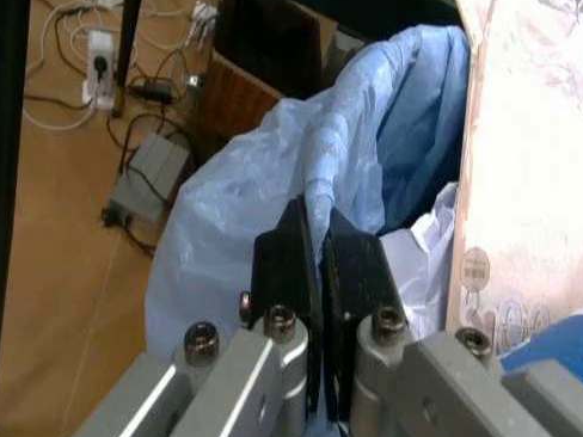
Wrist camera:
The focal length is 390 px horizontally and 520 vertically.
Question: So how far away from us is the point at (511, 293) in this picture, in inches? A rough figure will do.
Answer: Looks like 6 in.

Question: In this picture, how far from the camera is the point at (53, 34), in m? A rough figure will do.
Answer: 1.27 m, roughly.

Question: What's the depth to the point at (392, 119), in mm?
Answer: Estimated at 166 mm.

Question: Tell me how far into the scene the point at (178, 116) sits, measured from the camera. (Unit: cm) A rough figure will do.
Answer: 128 cm or so.

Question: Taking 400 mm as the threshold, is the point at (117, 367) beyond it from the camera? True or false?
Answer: True

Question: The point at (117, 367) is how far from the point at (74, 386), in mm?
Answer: About 84 mm, straight-line.

